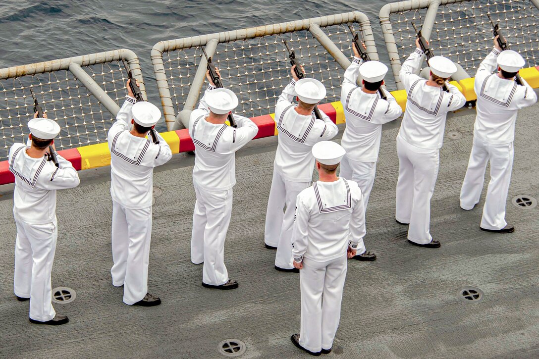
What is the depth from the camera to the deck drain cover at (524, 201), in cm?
1596.9
